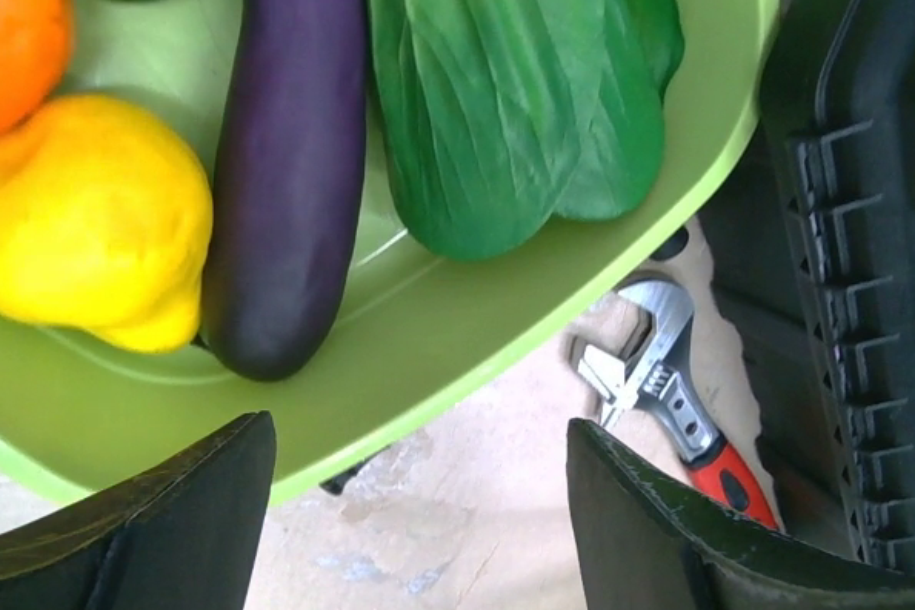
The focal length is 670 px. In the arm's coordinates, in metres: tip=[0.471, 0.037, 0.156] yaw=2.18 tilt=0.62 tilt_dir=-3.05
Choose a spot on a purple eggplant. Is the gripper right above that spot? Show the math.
Purple eggplant: at (291, 148)
Going straight down, the gripper lands at: (337, 307)
Offset right in the picture ≈ -0.014 m
Offset up in the picture ≈ 0.056 m
Picture right, in the arm's axes = (cos(yaw), sin(yaw)) = (cos(2.18), sin(2.18)) = (-0.572, 0.820)
Picture up, in the arm's axes = (-sin(yaw), cos(yaw)) = (-0.820, -0.572)
Move = offset right × picture right + offset up × picture up = -0.014 × (-0.572, 0.820) + 0.056 × (-0.820, -0.572) = (-0.038, -0.044) m
New position = tip + move = (0.471, 0.037) + (-0.038, -0.044) = (0.433, -0.007) m
Length of the move = √((-0.038)² + (-0.044)²) = 0.058 m
Lined up (within 0.02 m)? 0.058 ≥ 0.02, so no
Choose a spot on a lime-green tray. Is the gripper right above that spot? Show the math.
Lime-green tray: at (69, 409)
Going straight down, the gripper lands at: (337, 307)
Offset right in the picture ≈ -0.087 m
Offset up in the picture ≈ -0.022 m
Picture right, in the arm's axes = (cos(yaw), sin(yaw)) = (cos(2.18), sin(2.18)) = (-0.572, 0.820)
Picture up, in the arm's axes = (-sin(yaw), cos(yaw)) = (-0.820, -0.572)
Move = offset right × picture right + offset up × picture up = -0.087 × (-0.572, 0.820) + (-0.022) × (-0.820, -0.572) = (0.068, -0.059) m
New position = tip + move = (0.471, 0.037) + (0.068, -0.059) = (0.539, -0.022) m
Length of the move = √(0.068² + (-0.059)²) = 0.090 m
Lined up (within 0.02 m)? 0.090 ≥ 0.02, so no
